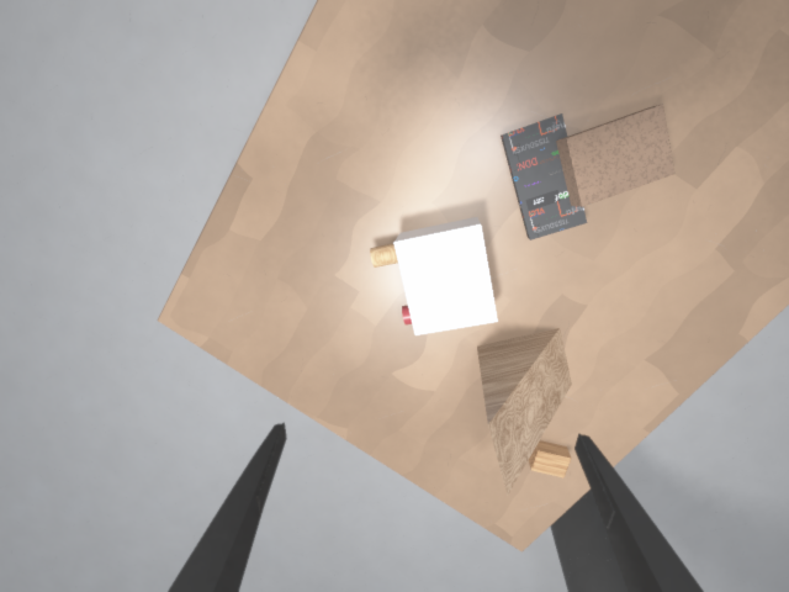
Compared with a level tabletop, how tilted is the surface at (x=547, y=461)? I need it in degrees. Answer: 1
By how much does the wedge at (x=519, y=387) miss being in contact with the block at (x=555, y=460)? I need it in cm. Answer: 5.9
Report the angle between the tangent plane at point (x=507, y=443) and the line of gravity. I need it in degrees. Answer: 31
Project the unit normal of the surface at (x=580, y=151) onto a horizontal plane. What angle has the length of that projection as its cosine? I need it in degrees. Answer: 78
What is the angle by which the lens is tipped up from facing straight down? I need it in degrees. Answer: 19
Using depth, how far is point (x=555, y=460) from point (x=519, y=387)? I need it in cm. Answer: 15.7
